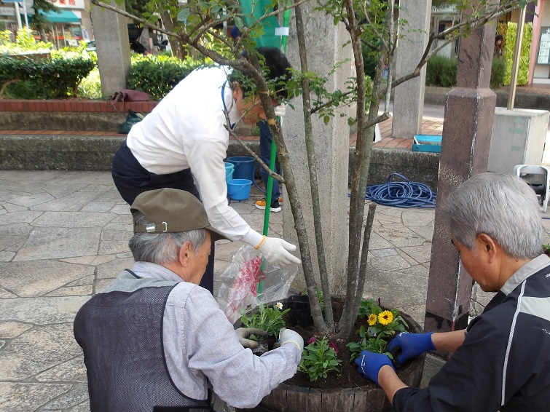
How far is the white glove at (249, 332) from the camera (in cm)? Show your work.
Edge pixels: (235, 330), (267, 336)
Actual size ≈ 10.6 cm
Size in pixels = √((267 - 235)² + (336 - 330)²) = 33 px
Focal length ≈ 510 px
Distance = focal length × actual size / size in pixels = 510 × 10.6 / 33 = 163.8 cm
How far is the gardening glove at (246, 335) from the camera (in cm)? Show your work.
Edge pixels: (235, 329), (267, 336)
Actual size ≈ 10.4 cm
Size in pixels = √((267 - 235)² + (336 - 329)²) = 33 px
Distance = focal length × actual size / size in pixels = 510 × 10.4 / 33 = 160.7 cm
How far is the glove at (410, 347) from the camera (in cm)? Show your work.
Edge pixels: (390, 353), (432, 332)
Actual size ≈ 14.4 cm
Size in pixels = √((432 - 390)² + (353 - 332)²) = 47 px
Distance = focal length × actual size / size in pixels = 510 × 14.4 / 47 = 156.3 cm
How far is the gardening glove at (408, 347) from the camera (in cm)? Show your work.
Edge pixels: (390, 353), (432, 333)
Actual size ≈ 14.4 cm
Size in pixels = √((432 - 390)² + (353 - 333)²) = 47 px
Distance = focal length × actual size / size in pixels = 510 × 14.4 / 47 = 156.3 cm
